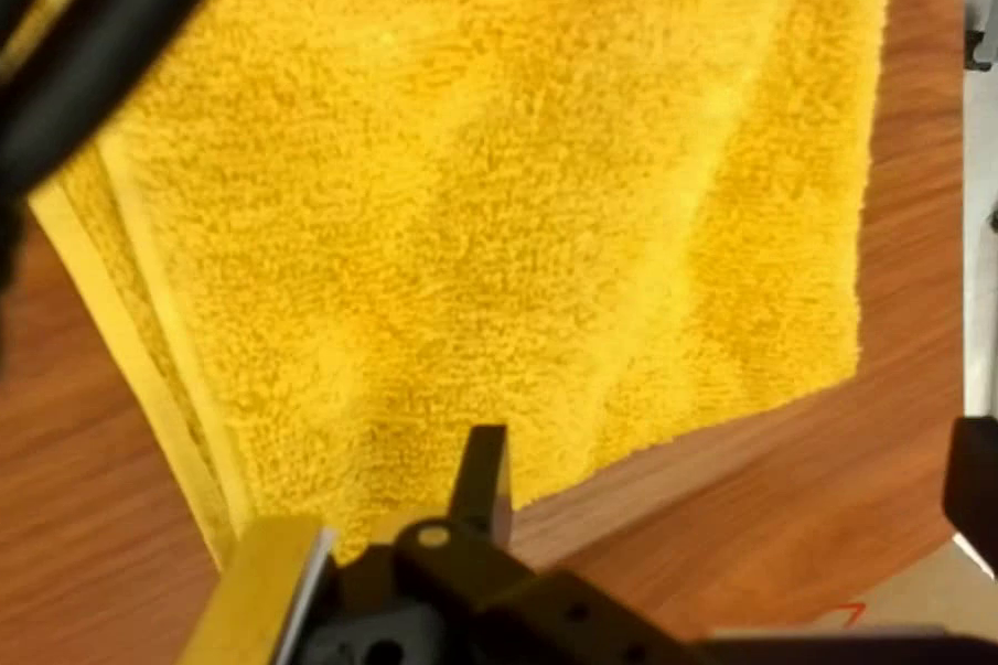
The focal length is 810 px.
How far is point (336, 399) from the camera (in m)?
0.184
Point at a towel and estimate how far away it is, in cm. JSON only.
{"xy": [505, 202], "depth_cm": 18.1}
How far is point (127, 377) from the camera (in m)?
0.166
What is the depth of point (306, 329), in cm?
17.6
